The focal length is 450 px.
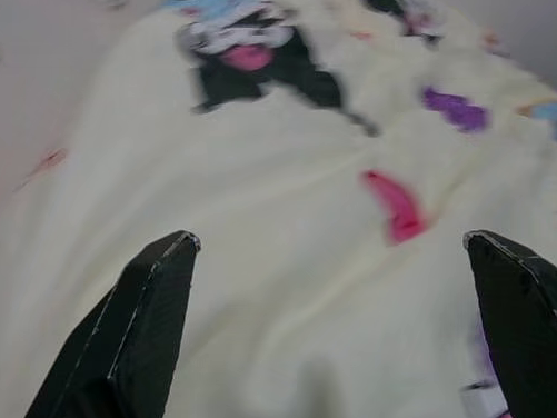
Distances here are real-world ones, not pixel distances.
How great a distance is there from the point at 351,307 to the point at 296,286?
0.097 ft

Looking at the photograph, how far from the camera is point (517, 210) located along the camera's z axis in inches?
14.64

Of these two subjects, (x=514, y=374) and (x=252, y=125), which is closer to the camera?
(x=514, y=374)

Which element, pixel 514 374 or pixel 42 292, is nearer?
pixel 514 374

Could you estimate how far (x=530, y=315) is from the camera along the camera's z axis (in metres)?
0.08

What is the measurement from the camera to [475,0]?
2.739 ft

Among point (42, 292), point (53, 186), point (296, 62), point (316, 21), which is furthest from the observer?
point (316, 21)

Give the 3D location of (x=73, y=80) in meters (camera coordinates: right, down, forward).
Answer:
(-0.144, -0.091, 0.324)

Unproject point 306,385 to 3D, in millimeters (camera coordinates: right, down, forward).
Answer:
(12, 73, 187)

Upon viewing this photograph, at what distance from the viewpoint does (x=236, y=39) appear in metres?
0.41

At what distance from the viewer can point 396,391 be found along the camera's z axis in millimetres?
196

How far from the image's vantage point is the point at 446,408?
199 mm

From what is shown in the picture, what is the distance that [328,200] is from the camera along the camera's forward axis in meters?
0.28

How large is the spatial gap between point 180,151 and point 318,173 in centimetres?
8.7

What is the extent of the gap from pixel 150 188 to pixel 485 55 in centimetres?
71.0

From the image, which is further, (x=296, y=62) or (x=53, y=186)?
(x=296, y=62)

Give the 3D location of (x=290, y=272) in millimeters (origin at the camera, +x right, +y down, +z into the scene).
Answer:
(6, 31, 221)

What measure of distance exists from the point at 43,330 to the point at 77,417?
0.413 ft

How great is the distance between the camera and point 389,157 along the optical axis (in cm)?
35.4

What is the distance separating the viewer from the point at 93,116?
291mm

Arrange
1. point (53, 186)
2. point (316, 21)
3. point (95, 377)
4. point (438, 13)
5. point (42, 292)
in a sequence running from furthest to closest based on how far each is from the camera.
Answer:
point (438, 13) > point (316, 21) > point (53, 186) > point (42, 292) > point (95, 377)

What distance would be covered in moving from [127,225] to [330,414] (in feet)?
0.42

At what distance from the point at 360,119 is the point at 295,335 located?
0.24 metres
